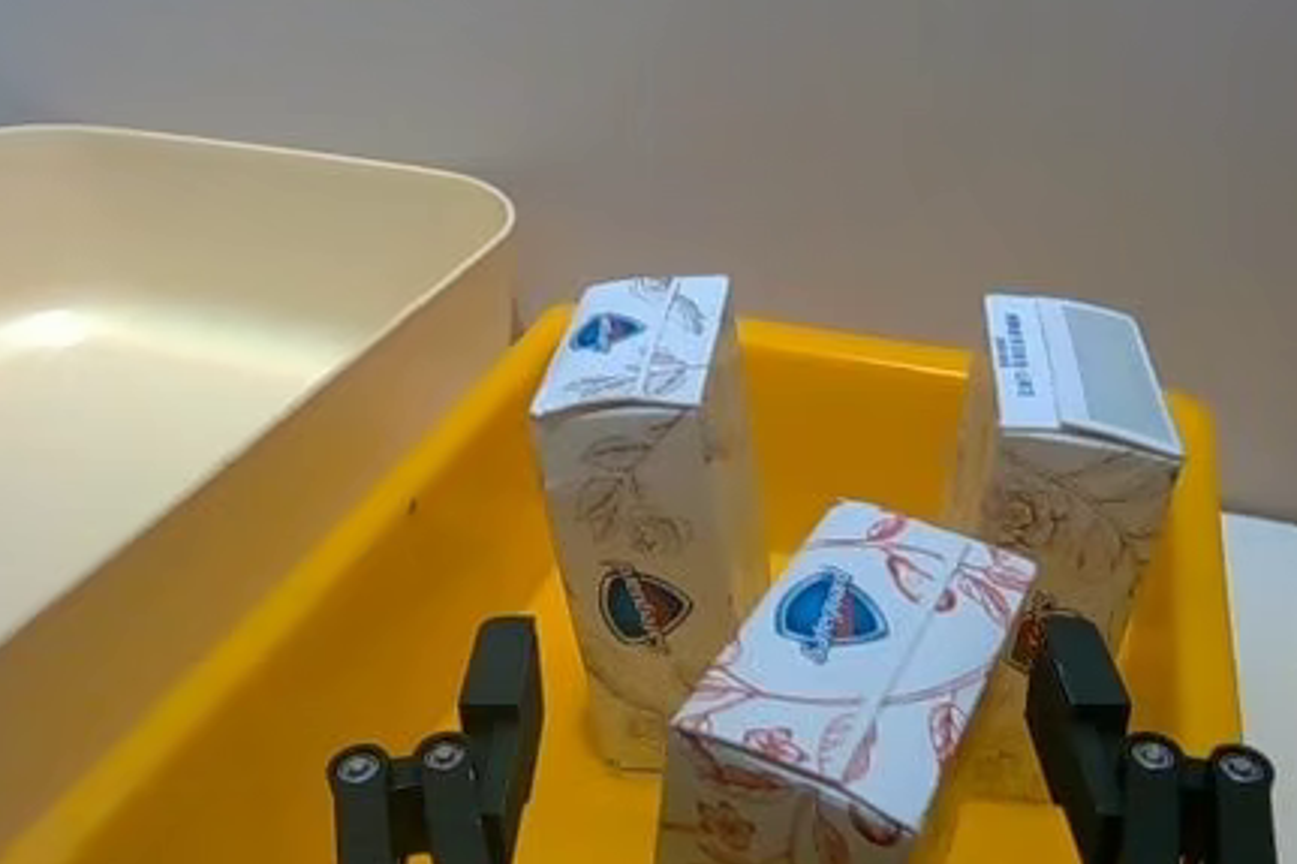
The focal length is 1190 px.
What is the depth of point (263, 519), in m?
0.266
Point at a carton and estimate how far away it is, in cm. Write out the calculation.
Location: (814, 742)
Edge pixels: (697, 684), (951, 768)
Size in the image = sqrt((951 - 697)^2 + (768 - 684)^2) = 268 px
True size ≈ 3.5 cm
Depth = focal length * true size / size in the image = 1190 * 3.5 / 268 = 15.5 cm
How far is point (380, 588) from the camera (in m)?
0.250
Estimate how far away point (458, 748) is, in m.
0.148
